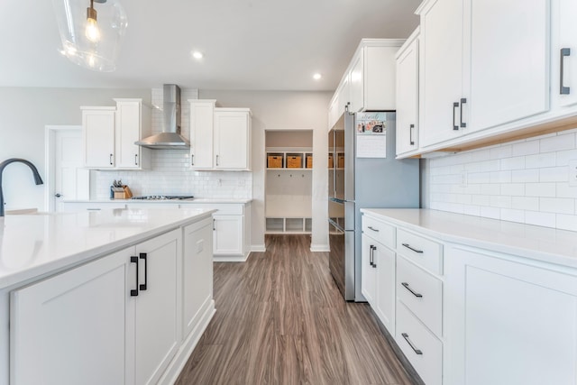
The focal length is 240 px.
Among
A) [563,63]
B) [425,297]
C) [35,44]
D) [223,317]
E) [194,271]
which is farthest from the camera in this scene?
[35,44]

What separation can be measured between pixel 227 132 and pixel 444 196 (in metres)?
3.07

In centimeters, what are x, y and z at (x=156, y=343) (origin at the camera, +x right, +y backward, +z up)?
(-66, -119, -75)

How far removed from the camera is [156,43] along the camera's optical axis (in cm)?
287

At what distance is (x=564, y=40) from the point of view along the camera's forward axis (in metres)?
0.86

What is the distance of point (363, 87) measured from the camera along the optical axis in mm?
2197

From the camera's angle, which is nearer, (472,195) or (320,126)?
(472,195)

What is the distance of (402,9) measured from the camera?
2.31 metres

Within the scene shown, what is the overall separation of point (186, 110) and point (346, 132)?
3.08 m

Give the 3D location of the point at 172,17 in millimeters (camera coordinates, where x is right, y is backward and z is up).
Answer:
(-1173, -2430, 1772)

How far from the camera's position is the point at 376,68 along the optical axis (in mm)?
2193

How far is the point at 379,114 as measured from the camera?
7.25 feet

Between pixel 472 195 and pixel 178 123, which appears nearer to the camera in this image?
pixel 472 195

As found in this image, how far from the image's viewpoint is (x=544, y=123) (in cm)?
98

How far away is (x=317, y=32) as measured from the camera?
8.68 feet

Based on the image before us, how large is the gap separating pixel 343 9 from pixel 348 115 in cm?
103

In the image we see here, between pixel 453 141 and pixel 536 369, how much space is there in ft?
3.77

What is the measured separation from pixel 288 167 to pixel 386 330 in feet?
12.5

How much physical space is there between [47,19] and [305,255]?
4207 millimetres

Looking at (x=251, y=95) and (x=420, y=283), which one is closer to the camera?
(x=420, y=283)

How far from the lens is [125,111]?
3787 mm

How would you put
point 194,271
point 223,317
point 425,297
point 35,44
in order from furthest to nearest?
point 35,44
point 223,317
point 194,271
point 425,297

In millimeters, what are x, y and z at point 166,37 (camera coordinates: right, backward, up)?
(-1398, -2744, 1774)
